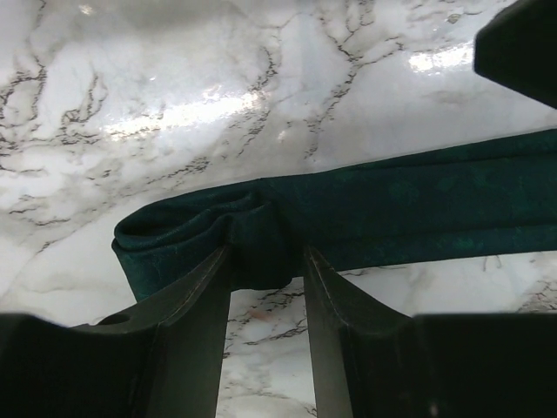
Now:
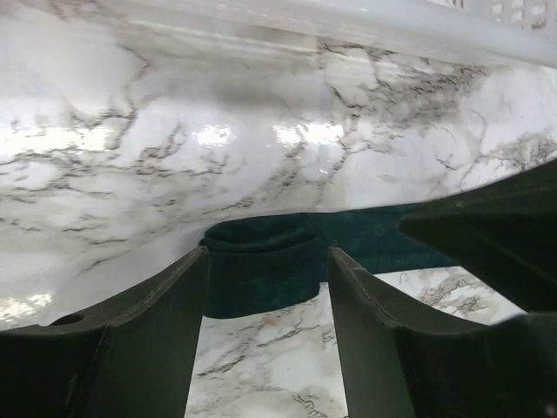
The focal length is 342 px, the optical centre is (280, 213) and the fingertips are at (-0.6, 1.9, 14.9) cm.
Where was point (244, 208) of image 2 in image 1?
[197, 172]
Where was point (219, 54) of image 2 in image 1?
out of view
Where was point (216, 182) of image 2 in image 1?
[154, 142]
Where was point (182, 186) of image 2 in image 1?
[115, 153]
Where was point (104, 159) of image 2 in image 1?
[27, 132]
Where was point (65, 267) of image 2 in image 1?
[19, 250]
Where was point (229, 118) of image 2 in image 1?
[156, 52]
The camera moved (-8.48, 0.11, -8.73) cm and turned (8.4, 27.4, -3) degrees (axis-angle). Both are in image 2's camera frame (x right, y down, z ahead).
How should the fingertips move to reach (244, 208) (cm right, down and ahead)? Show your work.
Same point in image 1: (197, 172)
Lens distortion: small
Corrected for the turn = (197, 172) rotated by (-8.4, -27.4, 3) degrees = (-14, 208)
Shift in x = -14 − 244 = -258 px
Pixels from centre = -14 − 280 = -294 px
Depth = (focal length × move right − pixels from centre × move ahead) ÷ shift = (342 × (-8.48) − (-294) × (-8.73)) ÷ (-258) = (-2900.16 − 2566.62) ÷ (-258) = -5466.78 ÷ (-258) = 21.2 cm
Right of the camera = (x − centre x) × depth ÷ focal length = (244 − 280) × 21.2 ÷ 342 = -2.2 cm
Down from the camera = (y − centre y) × depth ÷ focal length = (208 − 213) × 21.2 ÷ 342 = -0.3 cm
From the fingertips = (right, down, depth) − fingertips = (-2.2, -0.3, 21.2) − (-0.6, 1.9, 14.9) = (-1.6, -2.2, 6.3) cm
Is that point where the fingertips would close? no
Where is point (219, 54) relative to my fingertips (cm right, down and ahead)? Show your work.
Same point in image 1: out of view, so can't triangulate
Estimated depth ≈ 19.7 cm
Right of the camera = (x − centre x) × depth ÷ focal length = (219 − 280) × 19.7 ÷ 342 = -3.5 cm
Down from the camera = (y − centre y) × depth ÷ focal length = (54 − 213) × 19.7 ÷ 342 = -9.2 cm
From the fingertips = (right, down, depth) − fingertips = (-3.5, -9.2, 19.7) − (-0.6, 1.9, 14.9) = (-2.9, -11.1, 4.8) cm
Is that point where the fingertips would close? no
